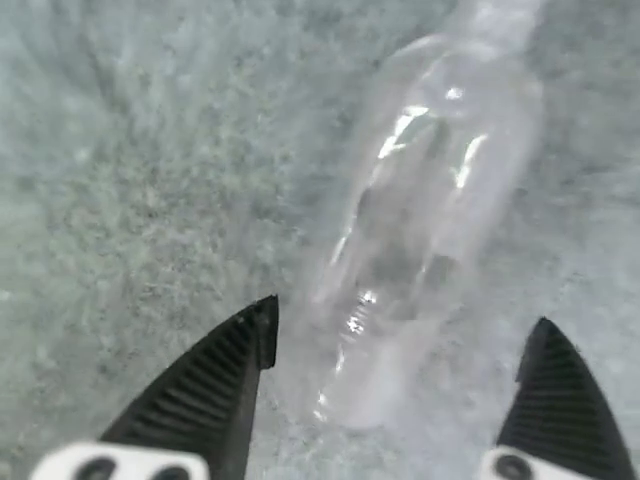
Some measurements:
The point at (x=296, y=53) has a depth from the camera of 120 mm.
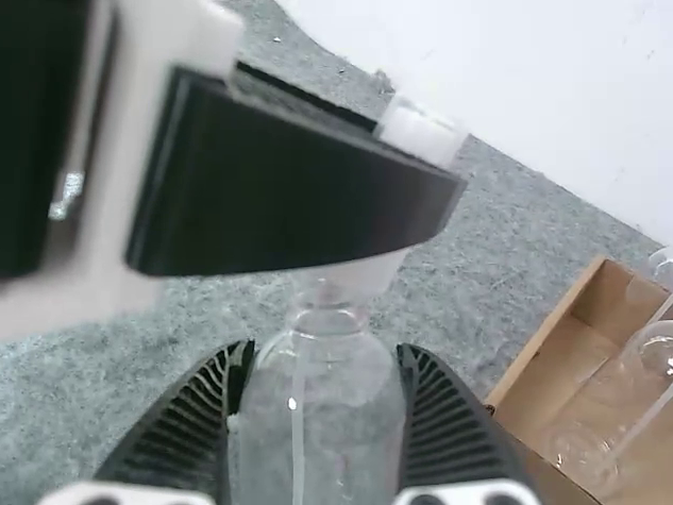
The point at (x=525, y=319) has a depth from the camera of 306 mm.
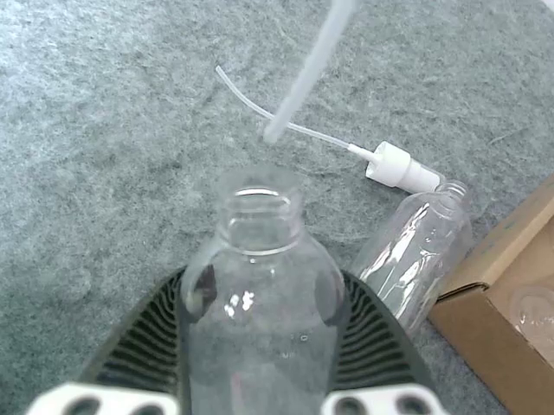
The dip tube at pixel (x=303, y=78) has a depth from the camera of 256 mm.
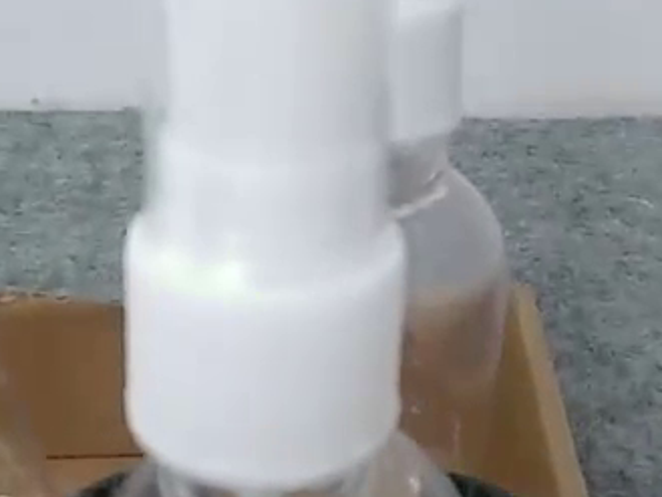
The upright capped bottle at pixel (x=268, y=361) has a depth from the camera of 70 mm.
